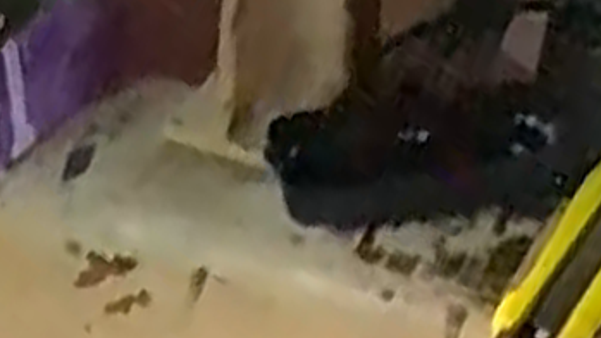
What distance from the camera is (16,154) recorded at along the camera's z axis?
1.681 ft

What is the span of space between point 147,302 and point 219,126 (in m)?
0.071

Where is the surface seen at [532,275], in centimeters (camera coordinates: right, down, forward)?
(7.2, 3.3, 43.0)

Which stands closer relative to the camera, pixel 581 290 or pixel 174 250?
pixel 581 290

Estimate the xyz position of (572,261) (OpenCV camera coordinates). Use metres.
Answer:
(0.085, 0.029, 0.437)

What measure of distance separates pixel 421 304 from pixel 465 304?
0.59 inches

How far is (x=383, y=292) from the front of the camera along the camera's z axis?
0.454 m

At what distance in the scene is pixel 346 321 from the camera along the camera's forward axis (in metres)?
0.466

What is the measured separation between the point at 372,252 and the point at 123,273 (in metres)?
0.092

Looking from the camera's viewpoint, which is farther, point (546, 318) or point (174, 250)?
point (174, 250)

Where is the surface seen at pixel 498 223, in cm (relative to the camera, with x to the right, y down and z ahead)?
(6.8, 1.9, 48.0)

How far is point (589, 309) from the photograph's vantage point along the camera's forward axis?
0.421m

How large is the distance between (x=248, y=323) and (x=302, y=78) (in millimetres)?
99

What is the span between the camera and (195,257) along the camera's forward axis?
0.473 m

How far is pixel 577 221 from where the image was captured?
0.454m

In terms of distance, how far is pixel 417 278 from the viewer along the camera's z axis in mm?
456

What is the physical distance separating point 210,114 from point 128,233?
58 mm

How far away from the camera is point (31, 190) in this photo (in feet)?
1.642

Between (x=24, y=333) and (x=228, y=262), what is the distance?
11.2 cm

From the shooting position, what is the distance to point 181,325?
49.5 cm
